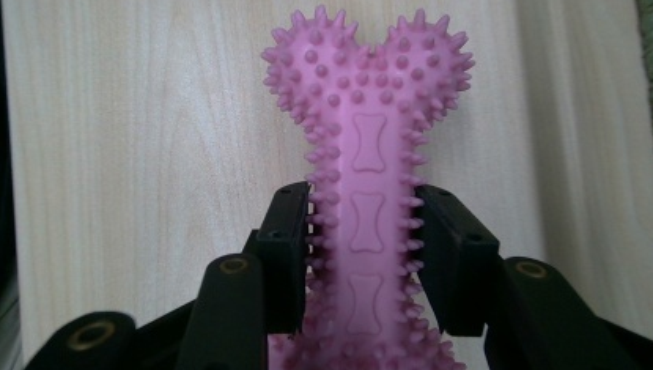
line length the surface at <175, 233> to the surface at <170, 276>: 1.6 centimetres.
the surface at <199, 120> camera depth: 12.6 centimetres.
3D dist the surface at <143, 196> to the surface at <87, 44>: 6.2 centimetres.
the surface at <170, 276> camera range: 12.4 centimetres.
